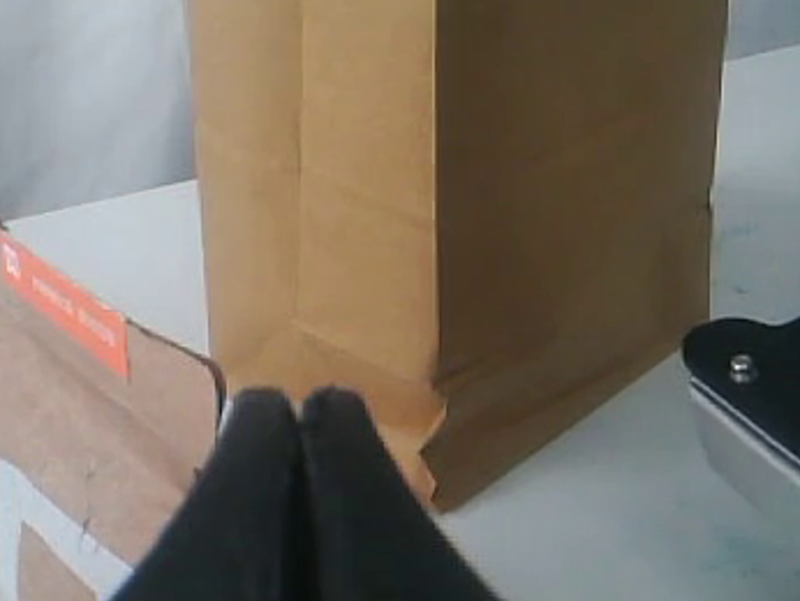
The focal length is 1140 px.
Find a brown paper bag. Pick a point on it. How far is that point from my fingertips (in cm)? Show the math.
Where the fingertips would meet: at (298, 472), depth ≈ 12.0 cm
Brown paper bag: at (461, 24), depth ≈ 35.5 cm
Ahead = object depth - fingertip depth = 35.5 - 12.0 = 23.5 cm
Right of the fingertips ≈ 5.4 cm
Down from the fingertips ≈ -7.7 cm
Straight-line distance = √(ahead² + right² + down²) = √(23.5² + 5.4² + (-7.7)²) = 25.3 cm
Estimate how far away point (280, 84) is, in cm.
41.9
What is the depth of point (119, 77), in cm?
85.5
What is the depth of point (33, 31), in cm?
82.3
